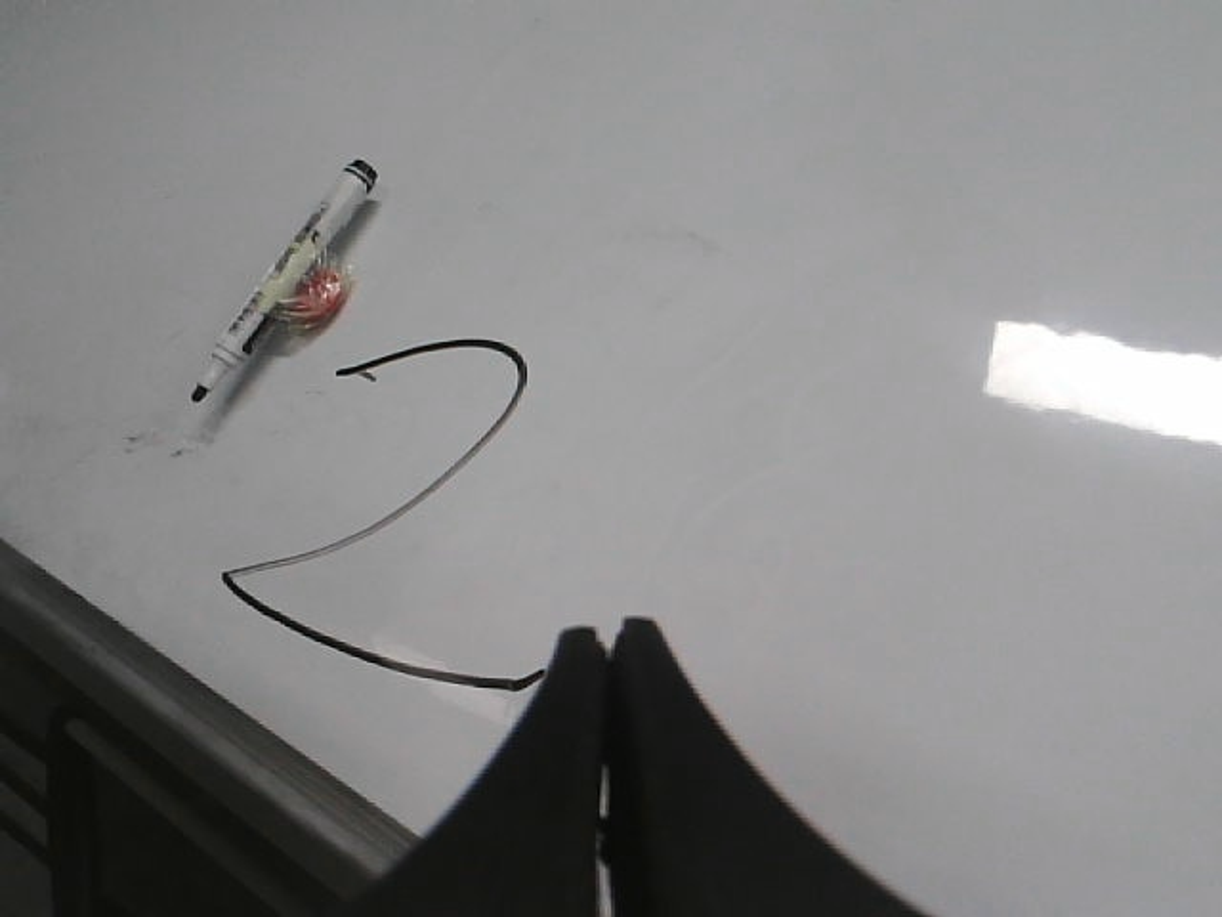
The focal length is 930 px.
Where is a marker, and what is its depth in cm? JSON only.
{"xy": [235, 344], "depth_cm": 42.5}
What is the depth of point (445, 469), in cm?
38.5
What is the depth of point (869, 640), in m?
0.301
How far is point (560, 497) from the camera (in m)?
0.361
